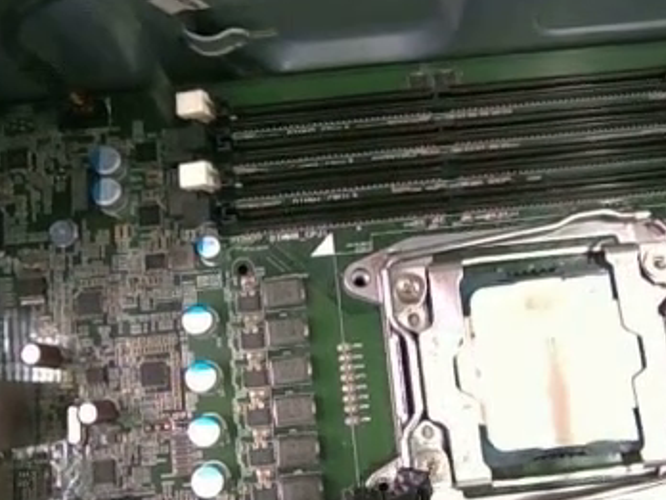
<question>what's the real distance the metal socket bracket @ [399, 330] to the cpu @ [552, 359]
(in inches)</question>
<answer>Straight line: 1.6 inches.</answer>
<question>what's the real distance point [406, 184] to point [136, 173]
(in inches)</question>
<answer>Straight line: 3.1 inches.</answer>
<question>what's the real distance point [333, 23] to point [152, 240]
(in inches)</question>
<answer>Straight line: 3.1 inches.</answer>
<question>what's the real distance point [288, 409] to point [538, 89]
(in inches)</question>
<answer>Straight line: 4.6 inches.</answer>
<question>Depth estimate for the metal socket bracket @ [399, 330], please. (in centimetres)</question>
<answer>Roughly 20.7 centimetres.</answer>
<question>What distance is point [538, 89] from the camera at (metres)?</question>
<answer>Roughly 0.221 metres.</answer>
